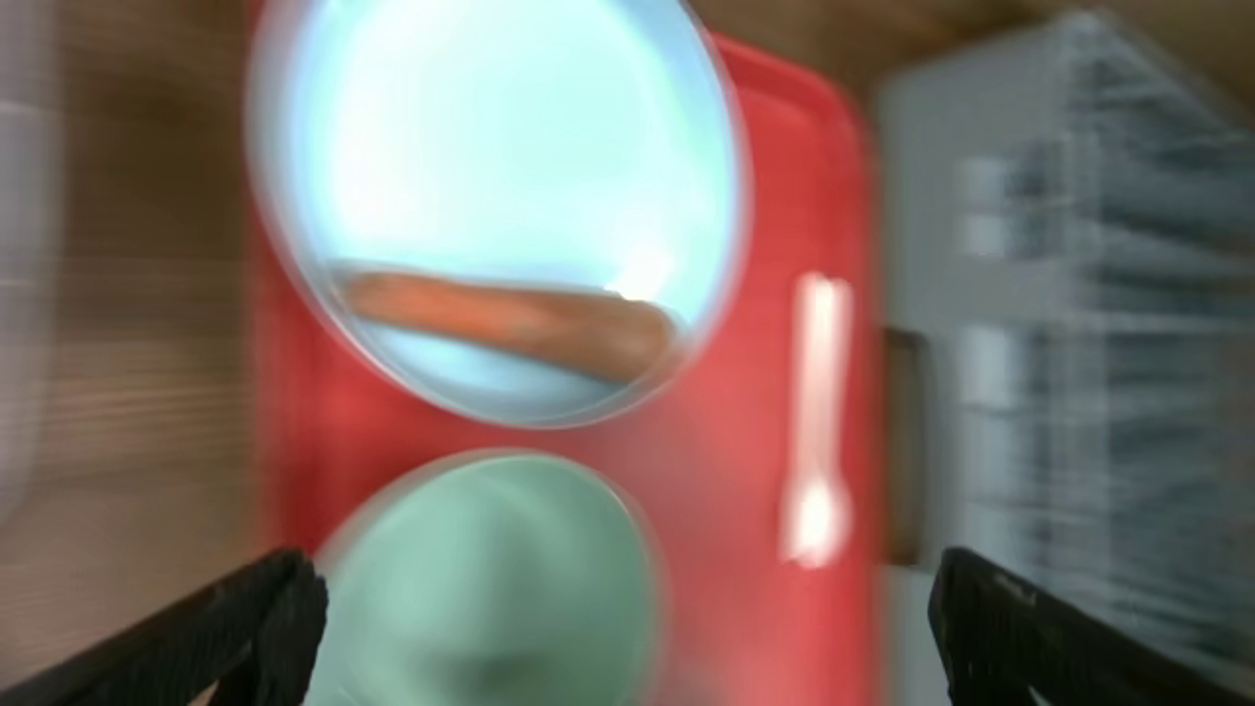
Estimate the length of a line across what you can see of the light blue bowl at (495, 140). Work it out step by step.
Real size ≈ 18.9 cm
Edges: (263, 213), (742, 213)
Size in the image = 742 − 263 = 479 px
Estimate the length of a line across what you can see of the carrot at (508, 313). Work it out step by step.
Real size ≈ 11.6 cm
Edges: (350, 276), (671, 352)
Size in the image = √((671 − 350)² + (352 − 276)²) = 330 px
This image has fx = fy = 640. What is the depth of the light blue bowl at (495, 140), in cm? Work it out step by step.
Distance = focal length × real size ÷ size in the image = 640 × 18.9 ÷ 479 = 25.3 cm
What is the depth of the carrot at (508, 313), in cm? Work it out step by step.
Distance = focal length × real size ÷ size in the image = 640 × 11.6 ÷ 330 = 22.5 cm
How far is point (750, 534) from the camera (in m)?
0.321
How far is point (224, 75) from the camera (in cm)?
19.7
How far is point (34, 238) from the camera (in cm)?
17.0
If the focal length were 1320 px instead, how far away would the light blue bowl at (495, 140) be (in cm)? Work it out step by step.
Distance = focal length × real size ÷ size in the image = 1320 × 18.9 ÷ 479 = 52.1 cm
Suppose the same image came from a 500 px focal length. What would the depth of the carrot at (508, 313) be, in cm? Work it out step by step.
Distance = focal length × real size ÷ size in the image = 500 × 11.6 ÷ 330 = 17.6 cm
